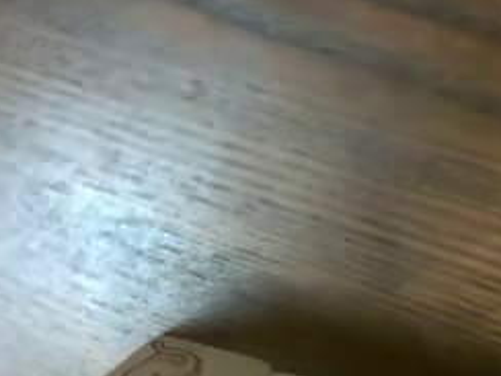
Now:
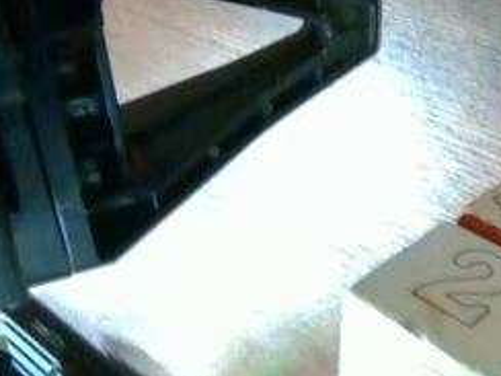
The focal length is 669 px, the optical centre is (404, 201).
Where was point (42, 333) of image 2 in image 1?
out of view
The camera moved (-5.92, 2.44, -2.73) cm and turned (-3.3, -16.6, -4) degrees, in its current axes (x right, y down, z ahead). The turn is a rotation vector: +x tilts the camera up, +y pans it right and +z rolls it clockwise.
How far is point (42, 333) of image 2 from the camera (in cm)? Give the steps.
Same point in image 1: out of view, so can't triangulate
Depth by eye ≈ 47.3 cm
